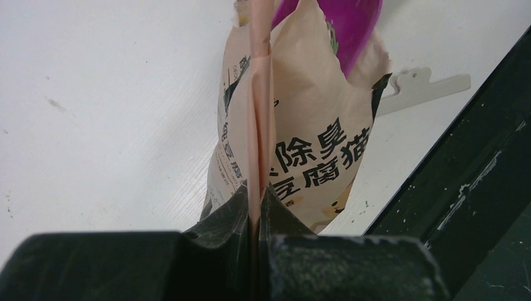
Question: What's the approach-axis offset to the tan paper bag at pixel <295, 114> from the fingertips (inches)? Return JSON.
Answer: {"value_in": 1.0}

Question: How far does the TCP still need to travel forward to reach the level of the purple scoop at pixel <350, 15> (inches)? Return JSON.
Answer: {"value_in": 3.6}

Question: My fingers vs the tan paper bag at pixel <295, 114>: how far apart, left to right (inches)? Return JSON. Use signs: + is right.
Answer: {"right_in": 0.7}

